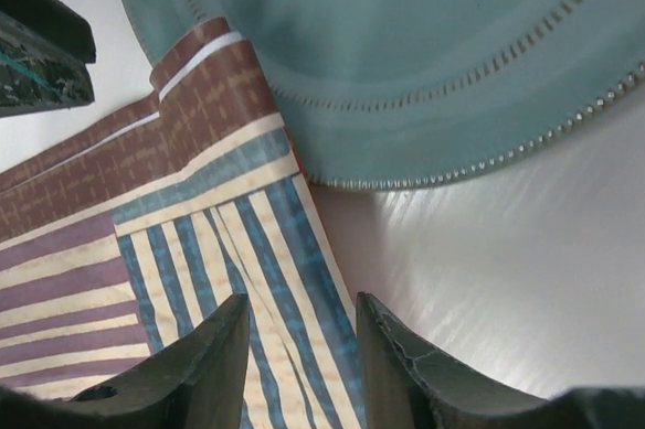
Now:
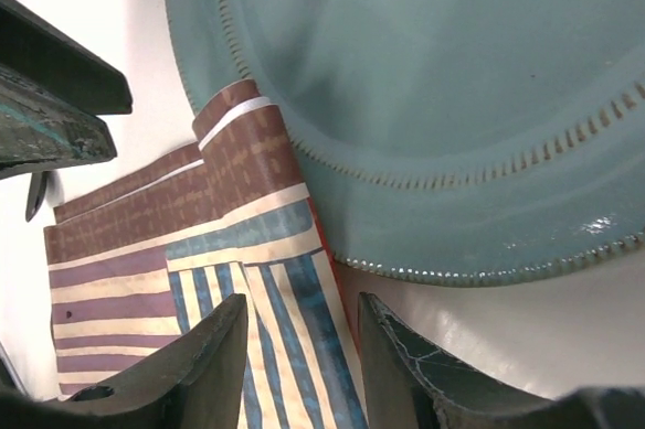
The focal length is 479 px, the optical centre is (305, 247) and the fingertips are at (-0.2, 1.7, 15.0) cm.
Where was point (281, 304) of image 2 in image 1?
[261, 233]
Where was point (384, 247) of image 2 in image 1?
[361, 163]
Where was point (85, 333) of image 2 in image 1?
[15, 321]
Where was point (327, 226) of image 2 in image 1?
[302, 153]
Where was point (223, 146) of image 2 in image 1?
[194, 86]
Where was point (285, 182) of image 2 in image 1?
[263, 111]
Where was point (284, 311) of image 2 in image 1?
[263, 240]
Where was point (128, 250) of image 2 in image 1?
[65, 223]
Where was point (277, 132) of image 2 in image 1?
[252, 65]
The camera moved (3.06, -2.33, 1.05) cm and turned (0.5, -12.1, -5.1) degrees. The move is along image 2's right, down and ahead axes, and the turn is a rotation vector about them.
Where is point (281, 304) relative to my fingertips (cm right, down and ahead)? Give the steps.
Same point in image 1: (261, 233)
Lens distortion: small
With the camera's turn undone = (261, 233) rotated by (-0.5, 12.1, 5.1) degrees = (364, 238)
Parallax in x = 364 − 281 = 83 px
Pixels from centre = 364 − 305 = 59 px
Depth = (focal length × move right − pixels from centre × move ahead) / parallax = (479 × 3.06 − 59 × 1.05) / 83 = (1465.74 − 61.95) / 83 = 1403.79 / 83 = 16.9 cm
Right of the camera = (x − centre x) × depth / focal length = (281 − 305) × 16.9 / 479 = -0.8 cm
Down from the camera = (y − centre y) × depth / focal length = (304 − 247) × 16.9 / 479 = 2.0 cm
From the fingertips = (right, down, depth) − fingertips = (-0.8, 2.0, 16.9) − (-0.2, 1.7, 15.0) = (-0.6, 0.3, 1.9) cm
Between the fingers? no
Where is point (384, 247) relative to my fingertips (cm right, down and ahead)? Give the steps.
Same point in image 1: (361, 163)
Lens distortion: small
With the camera's turn undone = (361, 163) rotated by (-0.5, 12.1, 5.1) degrees = (475, 173)
Parallax in x = 475 − 384 = 91 px
Pixels from centre = 475 − 305 = 170 px
Depth = (focal length × move right − pixels from centre × move ahead) / parallax = (479 × 3.06 − 170 × 1.05) / 91 = (1465.74 − 178.5) / 91 = 1287.24 / 91 = 14.1 cm
Right of the camera = (x − centre x) × depth / focal length = (384 − 305) × 14.1 / 479 = 2.3 cm
Down from the camera = (y − centre y) × depth / focal length = (247 − 247) × 14.1 / 479 = 0.0 cm
From the fingertips = (right, down, depth) − fingertips = (2.3, 0.0, 14.1) − (-0.2, 1.7, 15.0) = (2.5, -1.7, -0.9) cm
Between the fingers? maybe
